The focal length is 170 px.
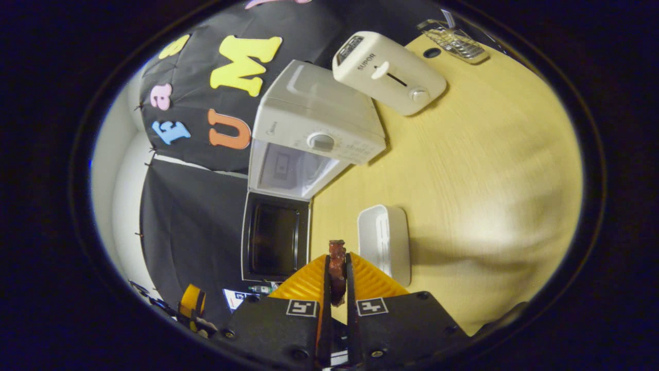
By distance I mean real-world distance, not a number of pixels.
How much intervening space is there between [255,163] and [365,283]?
37.6cm

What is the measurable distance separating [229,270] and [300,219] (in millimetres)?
1116

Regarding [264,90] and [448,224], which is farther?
[264,90]

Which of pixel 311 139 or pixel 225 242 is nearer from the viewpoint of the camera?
pixel 311 139

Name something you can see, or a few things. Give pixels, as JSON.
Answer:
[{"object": "food", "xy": [337, 257]}]

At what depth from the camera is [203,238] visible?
100.7 centimetres

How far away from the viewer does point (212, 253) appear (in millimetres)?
1092

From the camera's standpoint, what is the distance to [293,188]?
560mm

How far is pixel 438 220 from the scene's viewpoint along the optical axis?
0.626 feet

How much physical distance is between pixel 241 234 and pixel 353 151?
1149 millimetres

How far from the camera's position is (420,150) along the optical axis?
0.240 meters

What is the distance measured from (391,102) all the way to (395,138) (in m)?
0.088

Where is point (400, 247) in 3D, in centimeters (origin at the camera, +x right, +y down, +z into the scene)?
(9.5, 9.1, 20.6)

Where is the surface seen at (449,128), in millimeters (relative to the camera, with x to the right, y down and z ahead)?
(184, -109, 193)

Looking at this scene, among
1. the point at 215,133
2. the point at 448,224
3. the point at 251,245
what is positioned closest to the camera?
the point at 448,224

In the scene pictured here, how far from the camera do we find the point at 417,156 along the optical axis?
24.5cm

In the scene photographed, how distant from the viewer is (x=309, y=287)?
8.3cm

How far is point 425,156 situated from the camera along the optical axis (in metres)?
0.231
